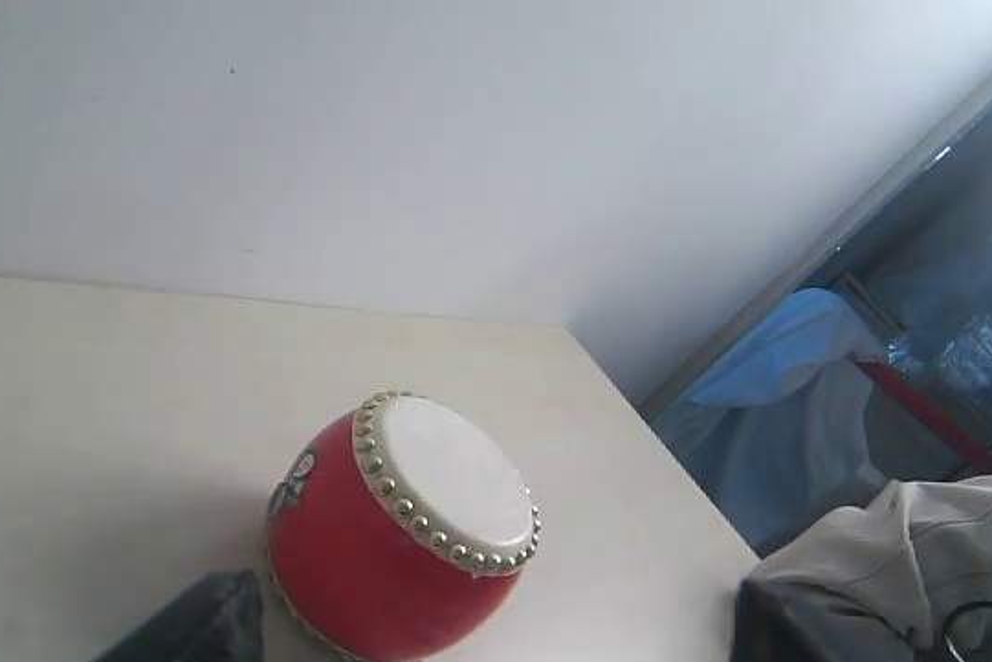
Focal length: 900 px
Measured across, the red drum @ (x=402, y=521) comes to 0.14 m.
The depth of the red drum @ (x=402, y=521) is 0.43 m.
